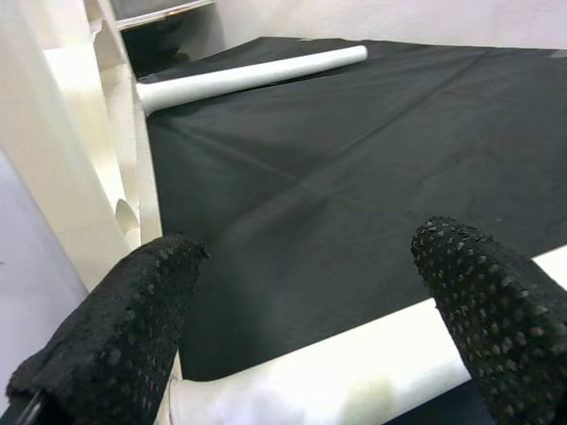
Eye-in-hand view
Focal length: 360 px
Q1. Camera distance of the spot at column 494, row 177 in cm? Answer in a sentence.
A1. The distance from the camera to the spot at column 494, row 177 comes out to 28.8 cm.

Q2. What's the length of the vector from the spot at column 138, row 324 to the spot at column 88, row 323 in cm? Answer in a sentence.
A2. A straight line from the spot at column 138, row 324 to the spot at column 88, row 323 would be 0.8 cm long.

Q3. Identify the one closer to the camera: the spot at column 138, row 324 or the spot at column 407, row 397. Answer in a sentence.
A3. Weighing the spot at column 138, row 324 against the spot at column 407, row 397 for camera distance, the nearer is the spot at column 138, row 324.

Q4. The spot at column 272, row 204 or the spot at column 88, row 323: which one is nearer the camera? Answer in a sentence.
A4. Of the spot at column 272, row 204 and the spot at column 88, row 323, the lower depth value goes to the spot at column 88, row 323.

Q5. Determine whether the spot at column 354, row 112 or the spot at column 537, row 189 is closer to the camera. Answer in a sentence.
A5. For the spot at column 354, row 112 versus the spot at column 537, row 189, closer to the camera is the spot at column 537, row 189.

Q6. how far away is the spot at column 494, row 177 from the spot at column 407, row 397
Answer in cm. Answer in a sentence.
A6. The straight-line distance between the spot at column 407, row 397 and the spot at column 494, row 177 is 20.9 cm.

